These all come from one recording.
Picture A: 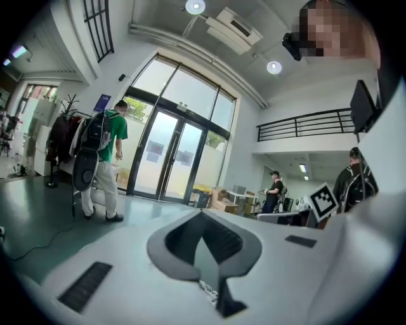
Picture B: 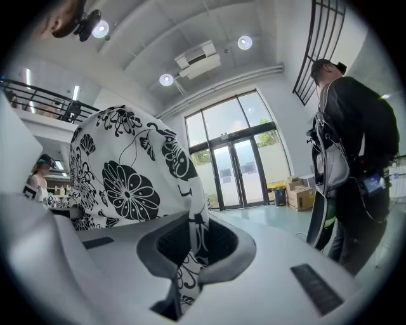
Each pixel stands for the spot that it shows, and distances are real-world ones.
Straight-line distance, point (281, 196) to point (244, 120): 9.4 feet.
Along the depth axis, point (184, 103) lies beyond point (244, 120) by 1.9 feet.
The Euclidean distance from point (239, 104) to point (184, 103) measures 7.8 feet.
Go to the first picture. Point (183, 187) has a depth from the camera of 8.7 feet.
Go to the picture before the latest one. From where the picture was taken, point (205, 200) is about 8.5 feet away.
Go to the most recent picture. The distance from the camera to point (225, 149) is 11.4 feet.
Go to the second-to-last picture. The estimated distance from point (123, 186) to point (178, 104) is 8.5 feet.
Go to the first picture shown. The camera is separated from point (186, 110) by 8.4 feet.
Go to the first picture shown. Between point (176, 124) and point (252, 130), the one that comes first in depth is point (176, 124).
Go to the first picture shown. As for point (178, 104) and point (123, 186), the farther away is point (178, 104).
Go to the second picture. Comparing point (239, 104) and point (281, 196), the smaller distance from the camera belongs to point (281, 196).
